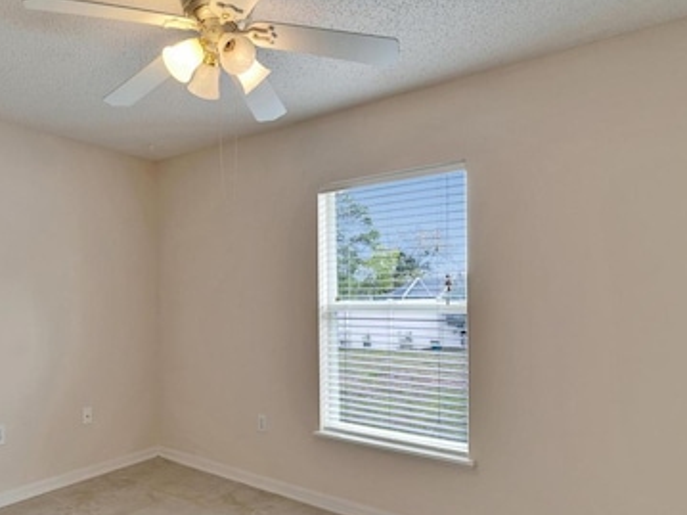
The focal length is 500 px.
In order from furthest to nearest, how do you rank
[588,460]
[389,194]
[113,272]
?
[113,272] > [389,194] > [588,460]

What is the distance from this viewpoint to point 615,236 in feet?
7.68

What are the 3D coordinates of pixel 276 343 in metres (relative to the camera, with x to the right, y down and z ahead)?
(-0.46, 0.58, 3.27)

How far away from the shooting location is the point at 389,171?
290 centimetres

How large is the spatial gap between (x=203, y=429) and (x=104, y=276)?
4.49 feet

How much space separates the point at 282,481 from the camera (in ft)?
10.3

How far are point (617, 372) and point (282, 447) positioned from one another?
194 cm

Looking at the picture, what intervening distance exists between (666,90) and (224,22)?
1.78 m

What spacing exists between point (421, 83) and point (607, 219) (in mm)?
1113

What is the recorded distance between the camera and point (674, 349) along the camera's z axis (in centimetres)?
221

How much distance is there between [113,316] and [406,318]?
7.26 ft

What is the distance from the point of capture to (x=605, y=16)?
223cm

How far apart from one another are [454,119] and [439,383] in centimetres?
137

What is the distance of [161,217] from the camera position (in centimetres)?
394

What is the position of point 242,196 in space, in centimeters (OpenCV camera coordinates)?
(-73, -42, 348)

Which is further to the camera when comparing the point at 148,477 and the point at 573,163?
the point at 148,477

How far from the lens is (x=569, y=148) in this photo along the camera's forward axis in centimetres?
246

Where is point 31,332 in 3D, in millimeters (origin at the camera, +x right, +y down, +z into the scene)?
(-2064, 491, 3013)

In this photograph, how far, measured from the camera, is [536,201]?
8.26ft

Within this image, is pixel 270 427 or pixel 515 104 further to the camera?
pixel 270 427

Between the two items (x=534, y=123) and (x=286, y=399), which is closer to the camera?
(x=534, y=123)

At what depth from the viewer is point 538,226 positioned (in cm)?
251

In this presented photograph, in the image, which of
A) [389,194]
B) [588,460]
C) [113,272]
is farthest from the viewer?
[113,272]
